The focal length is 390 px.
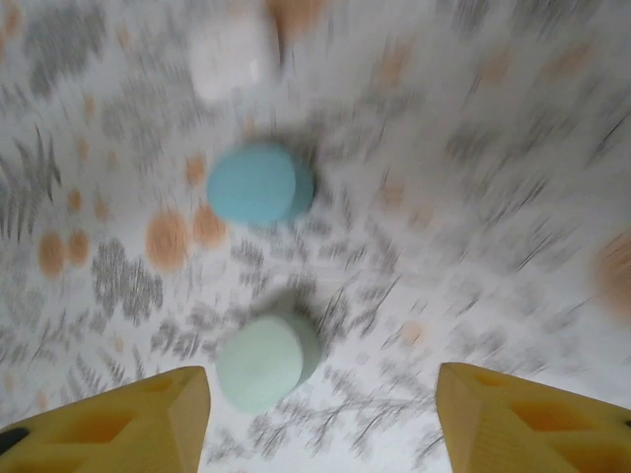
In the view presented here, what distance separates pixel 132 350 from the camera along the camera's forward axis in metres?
0.28

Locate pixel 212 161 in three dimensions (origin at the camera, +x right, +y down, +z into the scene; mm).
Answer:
(-67, -48, 245)

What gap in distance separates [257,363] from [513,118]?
0.17 metres

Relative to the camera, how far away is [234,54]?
0.693 feet

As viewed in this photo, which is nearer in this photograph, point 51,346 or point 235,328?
point 235,328

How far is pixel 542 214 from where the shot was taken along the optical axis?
15.7 centimetres

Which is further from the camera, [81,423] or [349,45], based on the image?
[349,45]

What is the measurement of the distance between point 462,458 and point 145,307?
0.25 metres

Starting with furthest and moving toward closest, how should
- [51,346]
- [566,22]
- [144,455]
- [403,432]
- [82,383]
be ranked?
[51,346]
[82,383]
[403,432]
[566,22]
[144,455]

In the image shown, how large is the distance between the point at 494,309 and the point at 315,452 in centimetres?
12.2

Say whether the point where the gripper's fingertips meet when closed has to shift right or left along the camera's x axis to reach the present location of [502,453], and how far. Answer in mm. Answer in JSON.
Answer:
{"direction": "right", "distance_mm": 29}

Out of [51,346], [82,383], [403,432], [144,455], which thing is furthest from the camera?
[51,346]

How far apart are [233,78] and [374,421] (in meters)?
0.20

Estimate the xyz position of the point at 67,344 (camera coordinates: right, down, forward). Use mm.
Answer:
(-210, 91, 319)

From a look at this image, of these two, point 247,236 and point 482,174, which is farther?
point 247,236

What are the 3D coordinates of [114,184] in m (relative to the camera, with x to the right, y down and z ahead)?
(-0.156, -0.039, 0.292)

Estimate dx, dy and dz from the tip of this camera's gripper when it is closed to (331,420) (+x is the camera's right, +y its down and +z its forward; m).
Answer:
(0.006, 0.061, 0.108)

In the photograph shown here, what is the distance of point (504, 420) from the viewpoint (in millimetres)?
64

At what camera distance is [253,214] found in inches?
7.75

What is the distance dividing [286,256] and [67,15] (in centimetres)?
30.5

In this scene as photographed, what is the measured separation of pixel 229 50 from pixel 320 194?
96mm

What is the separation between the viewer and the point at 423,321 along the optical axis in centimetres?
18.0

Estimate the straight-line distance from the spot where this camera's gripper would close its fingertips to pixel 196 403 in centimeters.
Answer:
3.0

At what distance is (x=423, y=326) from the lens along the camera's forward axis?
18.0 centimetres

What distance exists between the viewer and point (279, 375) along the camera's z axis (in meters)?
0.19

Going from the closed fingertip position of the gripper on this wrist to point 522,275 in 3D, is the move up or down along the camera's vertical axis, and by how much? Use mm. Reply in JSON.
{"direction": "up", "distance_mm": 19}

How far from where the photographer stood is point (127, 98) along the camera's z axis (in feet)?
0.94
